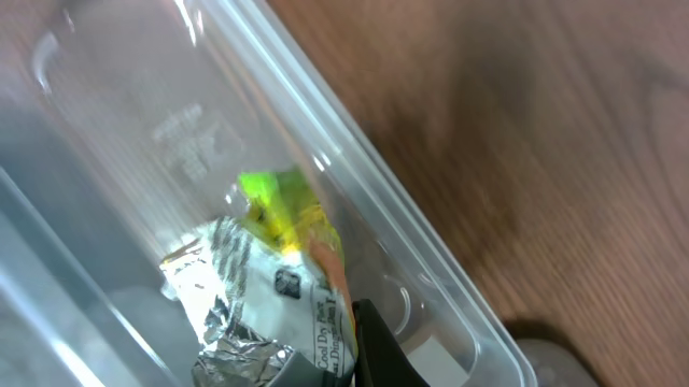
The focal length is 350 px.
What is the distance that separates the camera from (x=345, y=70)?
0.237 meters

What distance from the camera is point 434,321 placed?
23.9cm

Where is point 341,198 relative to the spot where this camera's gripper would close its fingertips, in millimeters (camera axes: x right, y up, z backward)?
(-3, 31, -139)

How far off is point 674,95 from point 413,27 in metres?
0.211

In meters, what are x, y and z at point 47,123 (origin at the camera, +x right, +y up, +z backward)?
(-0.185, 0.044, -0.214)

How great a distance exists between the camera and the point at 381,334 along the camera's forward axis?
7.1 centimetres

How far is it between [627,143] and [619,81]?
0.048 meters

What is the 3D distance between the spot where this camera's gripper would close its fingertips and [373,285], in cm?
14.4

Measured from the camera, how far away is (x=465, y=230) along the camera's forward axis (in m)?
0.244

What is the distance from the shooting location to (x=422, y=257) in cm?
23.9

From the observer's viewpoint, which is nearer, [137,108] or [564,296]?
[137,108]

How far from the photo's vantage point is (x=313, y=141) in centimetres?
23.3

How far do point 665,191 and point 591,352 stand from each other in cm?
13.5

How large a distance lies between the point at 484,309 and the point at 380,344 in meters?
0.205

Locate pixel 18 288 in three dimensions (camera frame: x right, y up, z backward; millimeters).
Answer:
(-198, -57, -208)

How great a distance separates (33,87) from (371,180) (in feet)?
0.718

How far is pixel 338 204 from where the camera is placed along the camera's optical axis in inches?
9.19

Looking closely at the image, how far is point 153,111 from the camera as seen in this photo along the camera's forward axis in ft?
0.726

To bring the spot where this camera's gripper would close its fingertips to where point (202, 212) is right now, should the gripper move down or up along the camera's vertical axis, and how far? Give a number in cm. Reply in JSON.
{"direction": "up", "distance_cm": 2.2}

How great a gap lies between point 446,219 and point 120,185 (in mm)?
214

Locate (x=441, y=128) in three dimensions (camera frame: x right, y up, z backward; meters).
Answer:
(0.066, 0.046, -0.245)

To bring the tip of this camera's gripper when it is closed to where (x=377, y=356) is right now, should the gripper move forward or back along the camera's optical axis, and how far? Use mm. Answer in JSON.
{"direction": "back", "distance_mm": 32}

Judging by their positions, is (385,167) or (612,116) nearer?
(385,167)

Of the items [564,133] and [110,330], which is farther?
[564,133]

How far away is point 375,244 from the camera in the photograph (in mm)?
236
